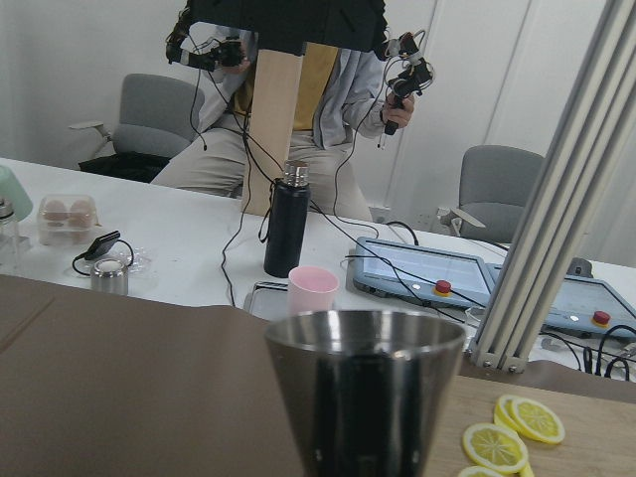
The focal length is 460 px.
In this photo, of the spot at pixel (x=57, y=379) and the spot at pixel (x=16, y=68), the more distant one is the spot at pixel (x=16, y=68).
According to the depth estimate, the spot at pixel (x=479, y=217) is 2.06 m from the camera.
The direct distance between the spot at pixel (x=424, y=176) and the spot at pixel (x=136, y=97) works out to 1.52 m.
